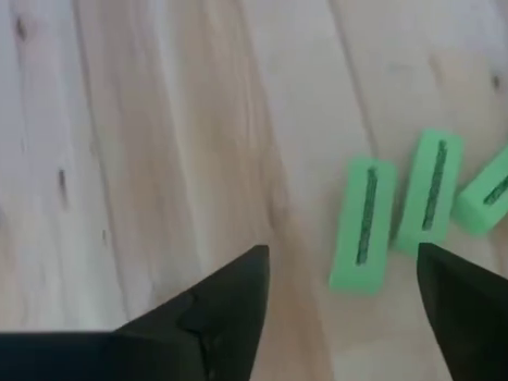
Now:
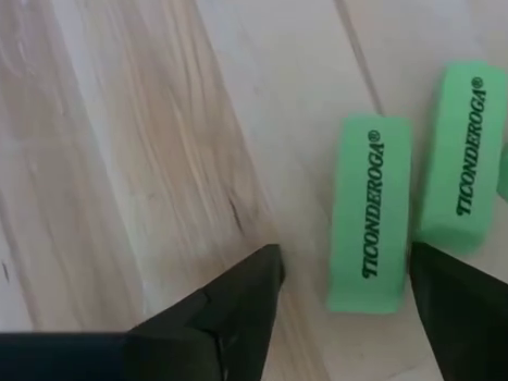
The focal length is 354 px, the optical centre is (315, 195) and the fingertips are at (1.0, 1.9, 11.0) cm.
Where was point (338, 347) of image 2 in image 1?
[334, 322]
